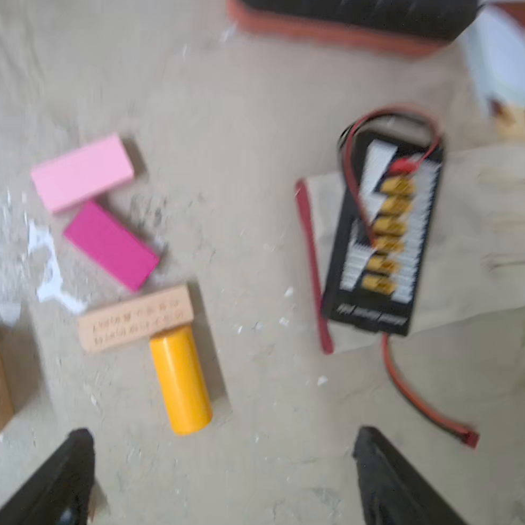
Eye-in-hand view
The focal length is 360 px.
Scanning upward from the bottom edge of the image, which of the orange-yellow cylinder seen at (x=173, y=346) or the pink bar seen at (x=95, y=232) do you hit first? Format: JSON
Answer: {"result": "the orange-yellow cylinder"}
Viewing the camera frame correctly, on which side of the gripper is the pink bar, left or right? Format: JSON
Answer: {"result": "left"}
If y coordinates were measured upward from the bottom edge of the photo, which of the pink bar or the orange-yellow cylinder seen at (x=173, y=346) would have the larger y? Format: JSON
Answer: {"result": "the pink bar"}
